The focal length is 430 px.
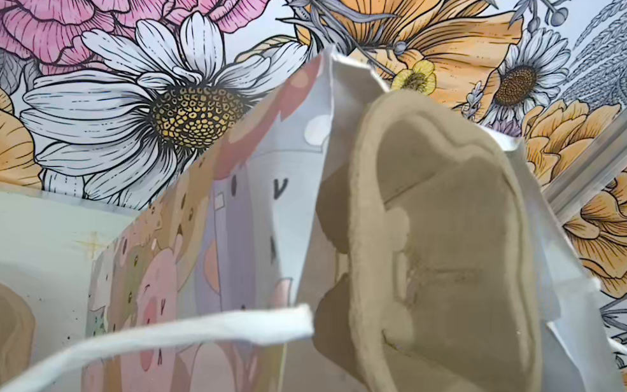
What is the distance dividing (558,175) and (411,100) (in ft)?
2.169

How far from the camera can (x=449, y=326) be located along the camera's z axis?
181mm

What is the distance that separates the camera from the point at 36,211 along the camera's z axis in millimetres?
422

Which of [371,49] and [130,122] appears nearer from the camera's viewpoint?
[130,122]

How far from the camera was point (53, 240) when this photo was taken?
1.337 feet

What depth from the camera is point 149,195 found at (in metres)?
0.511

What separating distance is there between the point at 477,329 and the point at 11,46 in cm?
43.2

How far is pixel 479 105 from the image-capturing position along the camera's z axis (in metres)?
0.574

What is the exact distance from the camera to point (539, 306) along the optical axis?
0.584 feet

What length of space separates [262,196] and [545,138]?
2.067 ft

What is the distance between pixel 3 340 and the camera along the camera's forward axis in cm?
28.2

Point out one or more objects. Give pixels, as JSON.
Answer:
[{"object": "paper bag", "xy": [177, 287]}]

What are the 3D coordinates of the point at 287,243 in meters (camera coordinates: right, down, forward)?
(-0.007, 0.011, 0.108)

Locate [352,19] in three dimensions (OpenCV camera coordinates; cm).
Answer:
(3.8, -17.1, 45.0)

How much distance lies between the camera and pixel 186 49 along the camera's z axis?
1.370 feet

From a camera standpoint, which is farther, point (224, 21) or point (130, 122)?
point (130, 122)

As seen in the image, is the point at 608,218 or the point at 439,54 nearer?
the point at 439,54

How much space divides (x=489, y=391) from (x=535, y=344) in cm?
2.4
